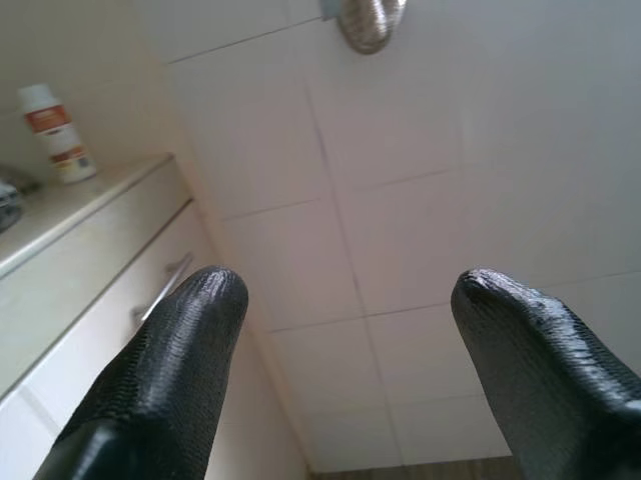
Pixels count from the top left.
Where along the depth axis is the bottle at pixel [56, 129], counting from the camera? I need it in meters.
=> 0.540m
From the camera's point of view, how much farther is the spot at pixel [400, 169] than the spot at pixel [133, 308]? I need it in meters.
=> 0.141m
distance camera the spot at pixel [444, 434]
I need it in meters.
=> 0.845m
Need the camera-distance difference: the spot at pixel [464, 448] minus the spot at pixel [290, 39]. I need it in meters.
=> 0.336m
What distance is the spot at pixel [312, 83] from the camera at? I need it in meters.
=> 0.545m
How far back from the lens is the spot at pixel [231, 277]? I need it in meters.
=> 0.093m
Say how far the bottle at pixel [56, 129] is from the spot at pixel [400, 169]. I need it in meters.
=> 0.472m
